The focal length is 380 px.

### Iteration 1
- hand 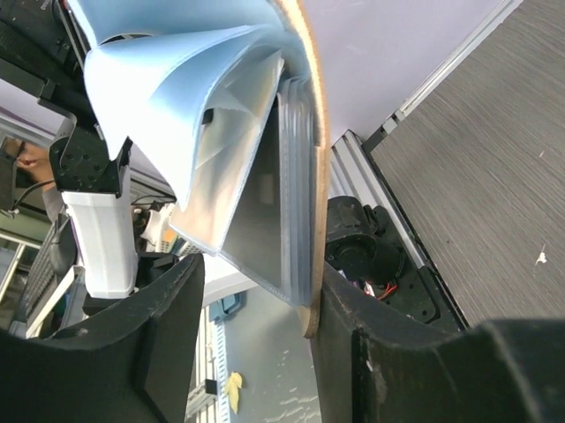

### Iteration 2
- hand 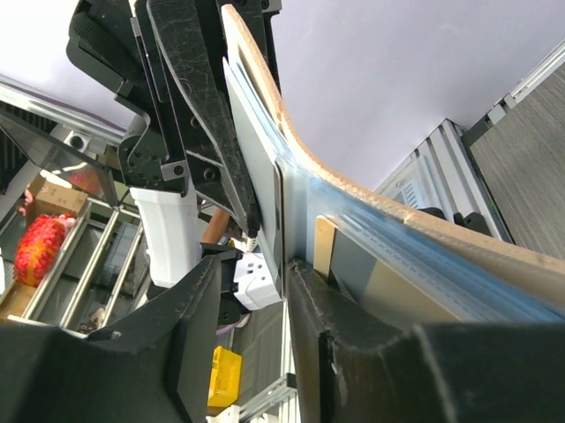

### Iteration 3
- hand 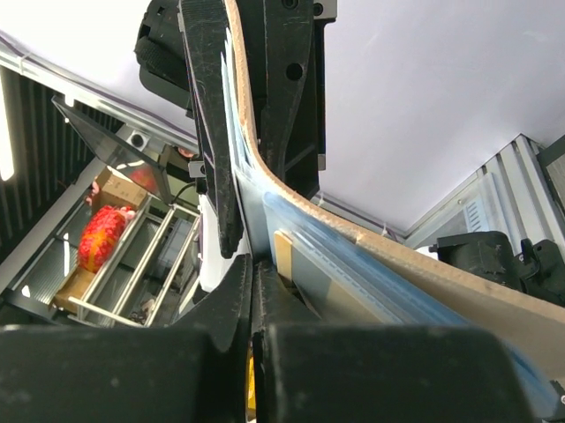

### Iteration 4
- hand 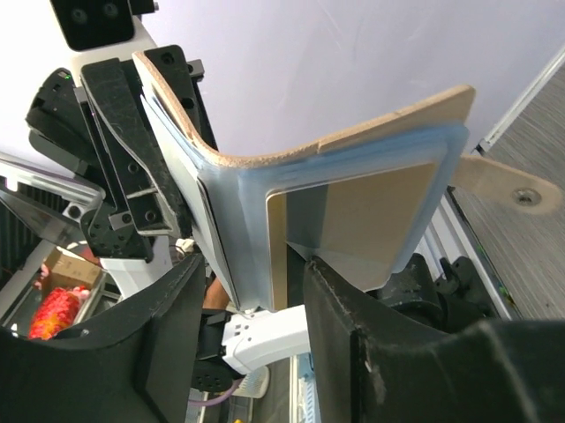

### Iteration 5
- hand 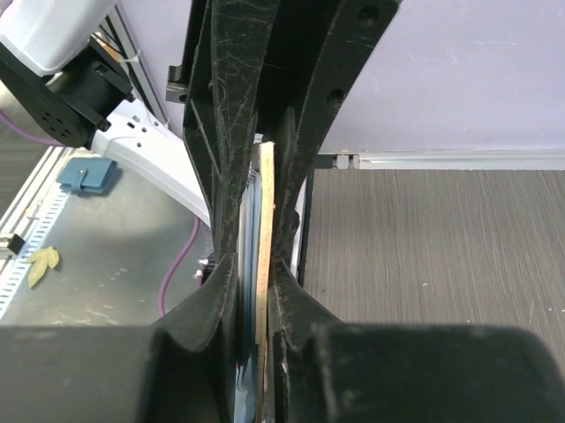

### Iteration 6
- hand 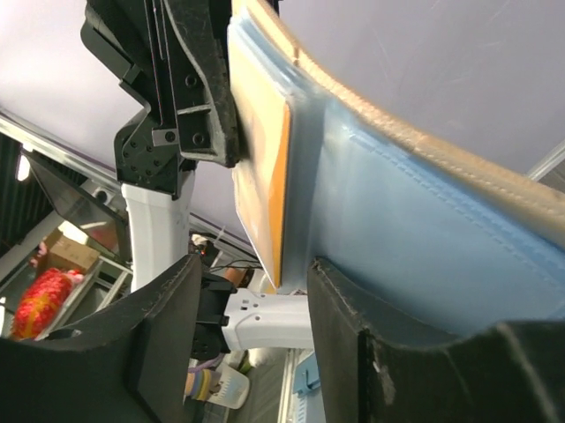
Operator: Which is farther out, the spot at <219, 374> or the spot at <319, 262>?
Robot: the spot at <219, 374>
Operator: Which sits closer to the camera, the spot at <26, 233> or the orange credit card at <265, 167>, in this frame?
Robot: the orange credit card at <265, 167>
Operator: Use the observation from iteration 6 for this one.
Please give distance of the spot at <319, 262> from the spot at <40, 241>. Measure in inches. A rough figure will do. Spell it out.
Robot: one hundred eighty-eight inches
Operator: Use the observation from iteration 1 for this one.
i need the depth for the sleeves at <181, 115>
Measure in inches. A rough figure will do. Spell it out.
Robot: four inches
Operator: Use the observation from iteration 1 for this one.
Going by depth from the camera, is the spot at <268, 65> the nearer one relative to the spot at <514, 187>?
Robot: yes
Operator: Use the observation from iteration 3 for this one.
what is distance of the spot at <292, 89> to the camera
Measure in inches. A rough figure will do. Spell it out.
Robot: seven inches
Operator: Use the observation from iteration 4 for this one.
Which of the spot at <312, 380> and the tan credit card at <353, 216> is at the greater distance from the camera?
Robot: the spot at <312, 380>
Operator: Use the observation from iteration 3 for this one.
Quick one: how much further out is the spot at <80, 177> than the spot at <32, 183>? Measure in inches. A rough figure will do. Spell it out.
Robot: thirty-one inches
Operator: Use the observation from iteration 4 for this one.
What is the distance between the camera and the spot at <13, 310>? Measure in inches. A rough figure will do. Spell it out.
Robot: one hundred forty-six inches
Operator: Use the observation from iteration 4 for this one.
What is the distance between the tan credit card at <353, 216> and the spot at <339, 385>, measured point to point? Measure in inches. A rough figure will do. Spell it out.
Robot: three inches
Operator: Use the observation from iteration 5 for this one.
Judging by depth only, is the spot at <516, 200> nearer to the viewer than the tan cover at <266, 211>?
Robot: no
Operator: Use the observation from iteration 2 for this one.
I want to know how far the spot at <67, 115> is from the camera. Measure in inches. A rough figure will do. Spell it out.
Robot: twenty-six inches
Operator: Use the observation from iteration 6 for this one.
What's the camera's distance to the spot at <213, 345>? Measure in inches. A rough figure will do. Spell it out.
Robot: eighteen inches
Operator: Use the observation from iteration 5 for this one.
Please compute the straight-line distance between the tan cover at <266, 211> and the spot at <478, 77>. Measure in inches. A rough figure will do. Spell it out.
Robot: twenty-four inches
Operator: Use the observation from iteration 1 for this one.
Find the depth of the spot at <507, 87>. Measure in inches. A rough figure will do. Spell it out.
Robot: twenty inches
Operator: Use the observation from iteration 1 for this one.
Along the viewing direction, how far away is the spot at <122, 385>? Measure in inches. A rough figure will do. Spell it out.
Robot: two inches
